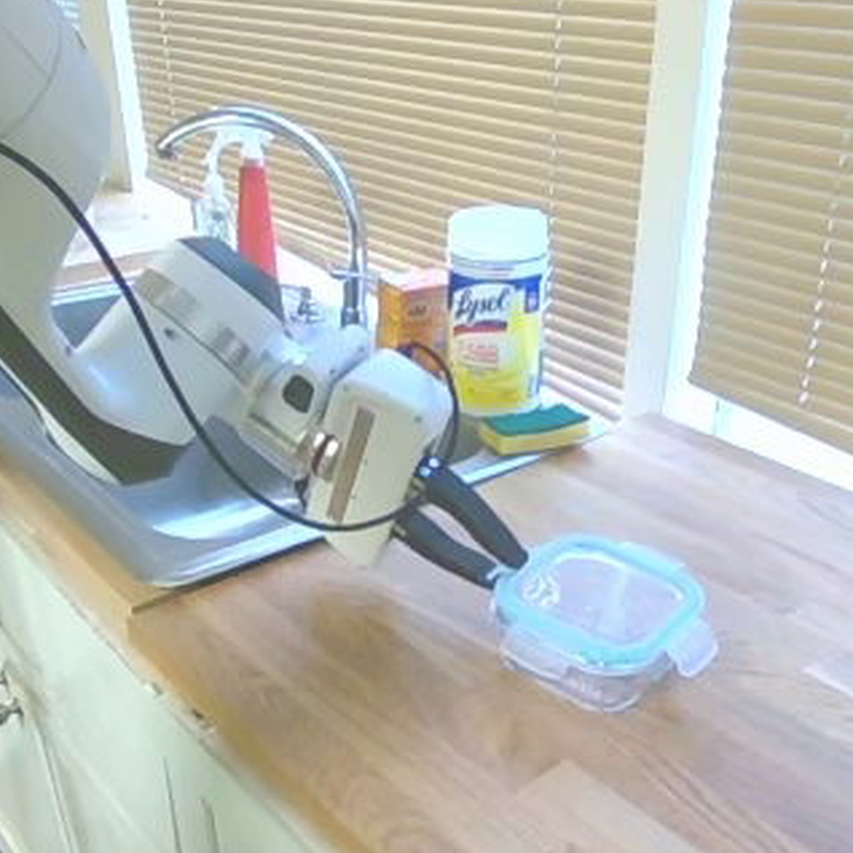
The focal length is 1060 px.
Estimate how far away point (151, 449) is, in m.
0.700
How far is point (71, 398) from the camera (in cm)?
64.4
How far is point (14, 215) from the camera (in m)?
0.527
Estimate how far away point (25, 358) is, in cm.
60.0
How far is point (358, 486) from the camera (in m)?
0.797
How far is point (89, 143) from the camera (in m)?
0.536
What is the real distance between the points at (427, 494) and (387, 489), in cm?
3.2
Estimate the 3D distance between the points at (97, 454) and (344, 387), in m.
0.167
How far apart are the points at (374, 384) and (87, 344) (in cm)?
19.1
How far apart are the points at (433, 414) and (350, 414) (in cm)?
6.7
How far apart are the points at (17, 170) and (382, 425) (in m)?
0.295
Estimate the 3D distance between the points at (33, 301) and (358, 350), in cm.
23.4
